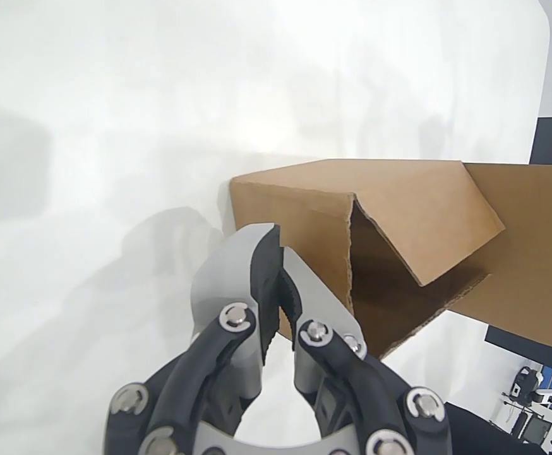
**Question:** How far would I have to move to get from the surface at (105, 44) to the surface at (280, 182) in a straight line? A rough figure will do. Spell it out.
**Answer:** nine centimetres

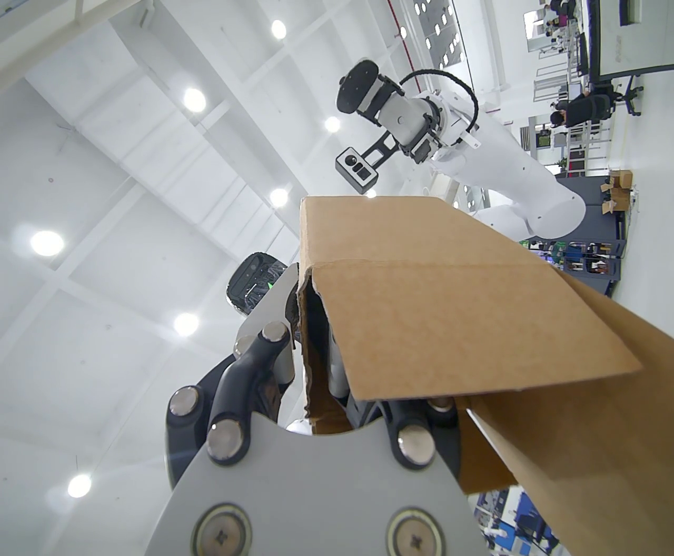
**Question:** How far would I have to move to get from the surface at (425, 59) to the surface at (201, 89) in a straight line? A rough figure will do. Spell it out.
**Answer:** five hundred seventy-eight centimetres

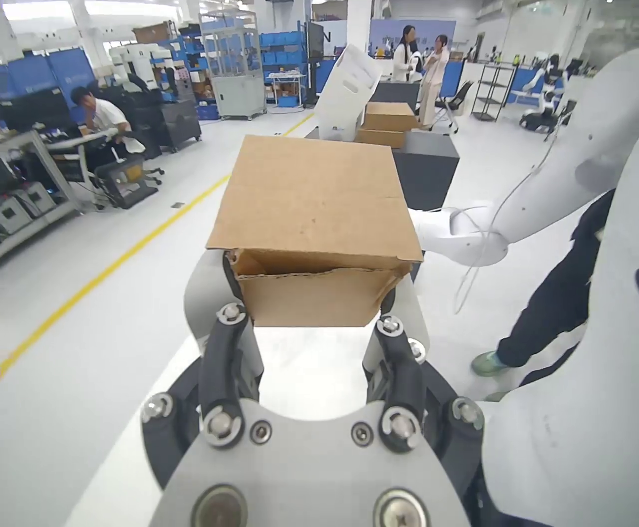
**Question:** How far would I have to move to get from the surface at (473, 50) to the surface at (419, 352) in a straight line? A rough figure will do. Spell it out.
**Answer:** eight hundred thirty-two centimetres

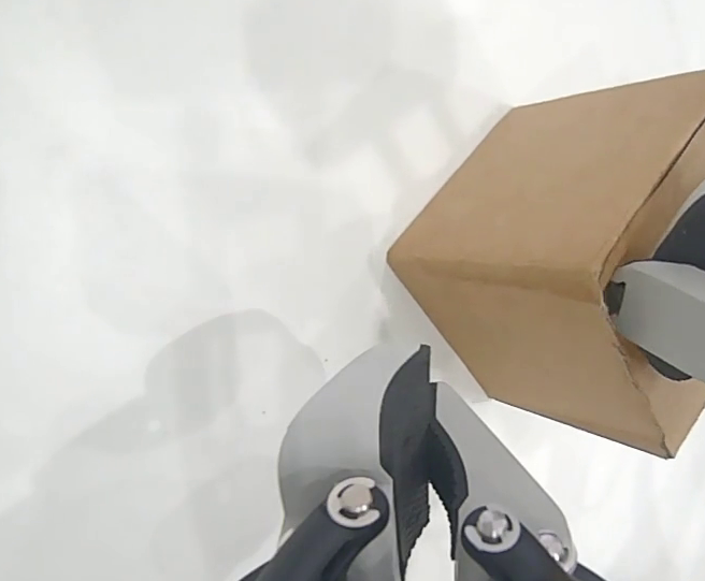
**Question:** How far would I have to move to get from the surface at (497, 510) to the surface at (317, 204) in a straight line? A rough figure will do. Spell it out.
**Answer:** eleven centimetres

